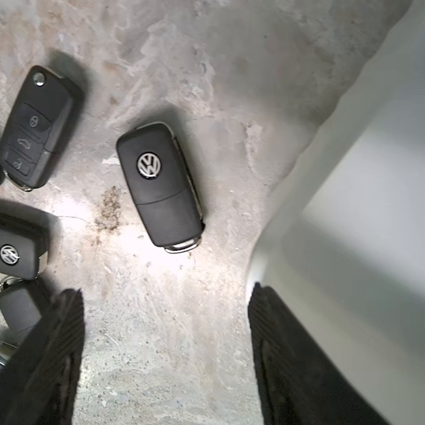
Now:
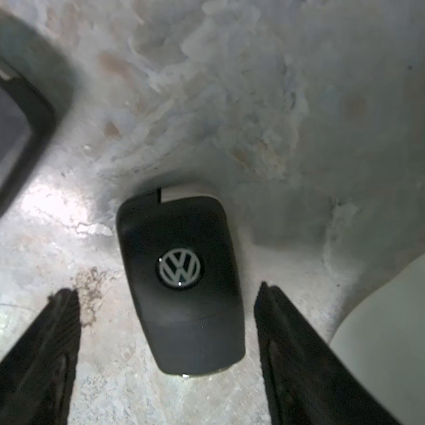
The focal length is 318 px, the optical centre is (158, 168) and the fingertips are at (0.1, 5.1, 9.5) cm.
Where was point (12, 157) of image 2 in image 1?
[65, 114]
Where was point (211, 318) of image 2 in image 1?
[171, 198]
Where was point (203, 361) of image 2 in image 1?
[174, 232]
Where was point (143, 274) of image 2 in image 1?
[130, 171]
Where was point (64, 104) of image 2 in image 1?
[87, 89]
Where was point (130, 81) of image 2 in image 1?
[119, 73]
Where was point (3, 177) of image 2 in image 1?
[61, 126]
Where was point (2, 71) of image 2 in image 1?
[58, 75]
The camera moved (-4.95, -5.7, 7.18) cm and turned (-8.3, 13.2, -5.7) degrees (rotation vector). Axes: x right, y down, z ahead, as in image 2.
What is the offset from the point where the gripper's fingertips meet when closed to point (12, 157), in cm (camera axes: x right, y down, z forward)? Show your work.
In image 1: (65, 114)
Lens distortion: small
Corrected for the turn = (65, 114) rotated by (8.3, -13.2, 5.7) degrees = (-18, 42)
Shift in y = 42 - 157 = -115 px
Pixels from centre = 42 - 168 = -126 px
Depth = (focal length * move down - pixels from centre * move ahead) / shift = (318 * (-5.7) - (-126) * 7.18) / (-115) = (-1812.6 - (-904.68)) / (-115) = -907.92 / (-115) = 7.9 cm
Right of the camera = (x - centre x) * depth / focal length = (12 - 158) * 7.9 / 318 = -3.6 cm
Down from the camera = (y - centre y) * depth / focal length = (157 - 168) * 7.9 / 318 = -0.3 cm
From the fingertips = (right, down, depth) - fingertips = (-3.6, -0.3, 7.9) - (0.1, 5.1, 9.5) = (-3.7, -5.4, -1.6) cm
Would the fingertips close on that exact spot? no
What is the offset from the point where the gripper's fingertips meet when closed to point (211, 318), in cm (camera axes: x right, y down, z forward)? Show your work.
In image 1: (171, 198)
Lens distortion: small
Corrected for the turn = (171, 198) rotated by (8.3, -13.2, 5.7) degrees = (96, 149)
Shift in y = 149 - 318 = -169 px
Pixels from centre = 149 - 168 = -19 px
Depth = (focal length * move down - pixels from centre * move ahead) / shift = (318 * (-5.7) - (-19) * 7.18) / (-169) = (-1812.6 - (-136.42)) / (-169) = -1676.18 / (-169) = 9.9 cm
Right of the camera: about 1.6 cm
Down from the camera: about 4.3 cm
From the fingertips = (right, down, depth) - fingertips = (1.6, 4.3, 9.9) - (0.1, 5.1, 9.5) = (1.5, -0.8, 0.4) cm
Would the fingertips close on that exact spot? maybe
